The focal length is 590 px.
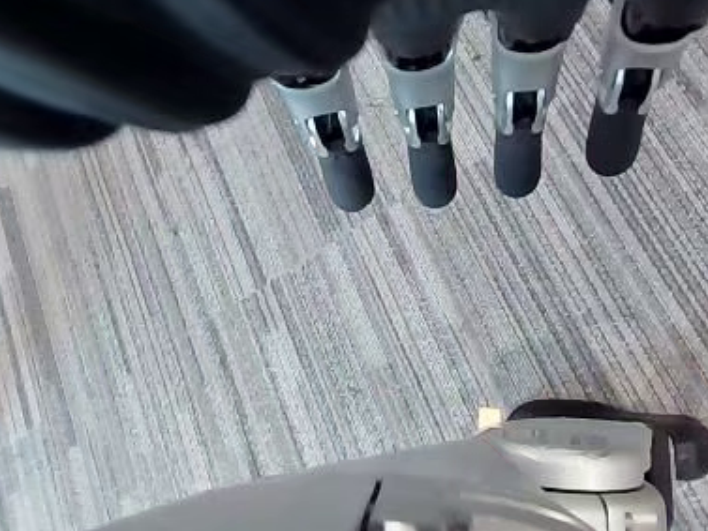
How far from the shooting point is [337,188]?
0.17 metres

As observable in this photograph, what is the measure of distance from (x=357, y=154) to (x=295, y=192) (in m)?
0.58

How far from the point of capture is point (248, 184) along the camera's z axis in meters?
0.78

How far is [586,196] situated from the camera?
1.933ft

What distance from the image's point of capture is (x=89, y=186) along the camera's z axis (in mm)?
895

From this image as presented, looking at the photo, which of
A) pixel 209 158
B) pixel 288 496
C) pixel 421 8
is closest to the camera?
pixel 421 8

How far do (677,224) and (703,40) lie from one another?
7.15 inches

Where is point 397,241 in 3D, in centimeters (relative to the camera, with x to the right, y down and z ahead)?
(5.0, -2.8, 67.7)

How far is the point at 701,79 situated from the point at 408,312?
0.38 m

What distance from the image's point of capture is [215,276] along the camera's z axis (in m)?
0.79

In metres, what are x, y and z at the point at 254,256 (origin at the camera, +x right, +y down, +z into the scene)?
(-0.125, -0.012, 0.763)

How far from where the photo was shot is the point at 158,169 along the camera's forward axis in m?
0.84

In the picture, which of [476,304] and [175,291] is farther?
[175,291]

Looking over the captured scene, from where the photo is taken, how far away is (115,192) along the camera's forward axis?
34.34 inches

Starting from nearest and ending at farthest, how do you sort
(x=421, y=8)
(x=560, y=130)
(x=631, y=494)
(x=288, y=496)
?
(x=421, y=8), (x=288, y=496), (x=631, y=494), (x=560, y=130)

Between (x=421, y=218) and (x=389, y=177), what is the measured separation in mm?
65

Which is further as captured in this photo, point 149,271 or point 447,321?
point 149,271

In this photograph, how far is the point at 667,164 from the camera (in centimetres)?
56.0

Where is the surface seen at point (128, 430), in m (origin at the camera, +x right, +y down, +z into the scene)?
(-0.303, 0.224, 0.833)

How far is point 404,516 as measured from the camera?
11.1 centimetres

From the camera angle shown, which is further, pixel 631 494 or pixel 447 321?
pixel 447 321

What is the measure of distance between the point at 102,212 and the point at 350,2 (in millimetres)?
905

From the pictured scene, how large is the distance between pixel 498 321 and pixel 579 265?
101mm
